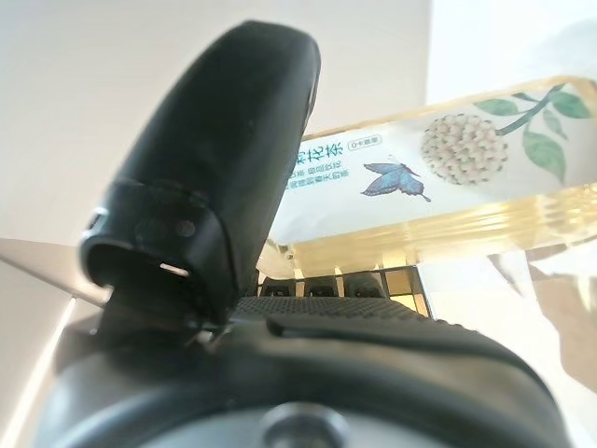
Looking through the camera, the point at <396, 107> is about 28.3 cm away.
